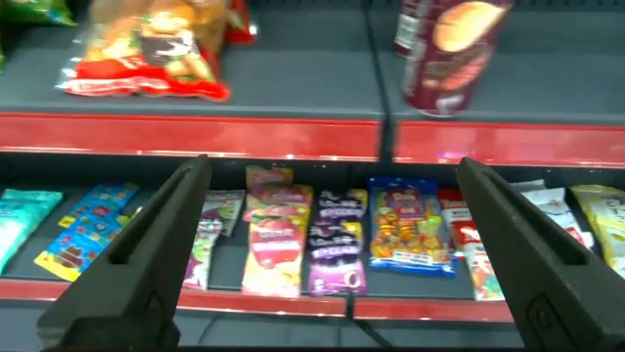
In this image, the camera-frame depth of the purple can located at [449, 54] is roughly 26.3 cm.
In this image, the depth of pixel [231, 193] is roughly 77.3 cm.
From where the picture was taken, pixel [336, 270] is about 63.1 cm away.
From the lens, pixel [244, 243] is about 68.6 cm away.
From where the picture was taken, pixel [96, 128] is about 32.4 cm away.
